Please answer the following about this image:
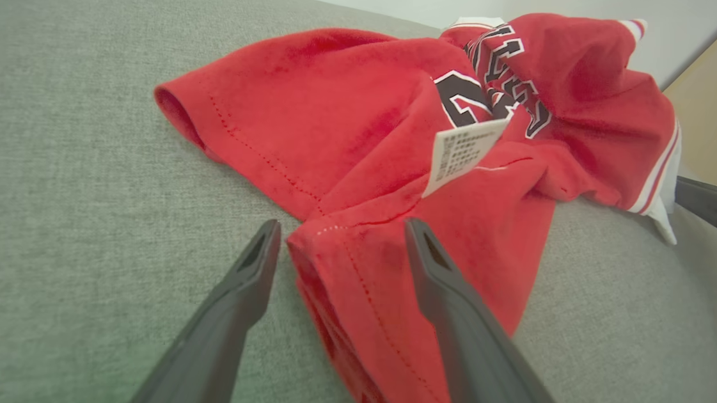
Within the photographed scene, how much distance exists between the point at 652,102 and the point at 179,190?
0.315m

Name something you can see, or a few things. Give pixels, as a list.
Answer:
- white care label [464,152]

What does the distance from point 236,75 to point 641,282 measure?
0.279 metres

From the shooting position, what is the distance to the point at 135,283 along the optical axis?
3.83 inches

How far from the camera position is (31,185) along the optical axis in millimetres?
101

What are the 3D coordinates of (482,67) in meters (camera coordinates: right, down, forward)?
(0.097, -0.105, 0.251)

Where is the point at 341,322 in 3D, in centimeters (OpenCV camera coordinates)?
(-0.5, 4.0, 9.8)

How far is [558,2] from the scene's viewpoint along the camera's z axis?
26.82 inches

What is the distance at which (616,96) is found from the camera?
0.775 ft

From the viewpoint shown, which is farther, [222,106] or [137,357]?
[222,106]

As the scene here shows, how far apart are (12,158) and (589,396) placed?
266 millimetres

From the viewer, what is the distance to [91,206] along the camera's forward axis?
106 mm

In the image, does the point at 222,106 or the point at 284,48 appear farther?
the point at 284,48

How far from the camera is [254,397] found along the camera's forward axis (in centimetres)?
9.2

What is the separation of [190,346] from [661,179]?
325 mm

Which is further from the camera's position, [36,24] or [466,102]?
[466,102]

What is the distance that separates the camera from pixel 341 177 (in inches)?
5.99

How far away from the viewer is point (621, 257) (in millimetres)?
216
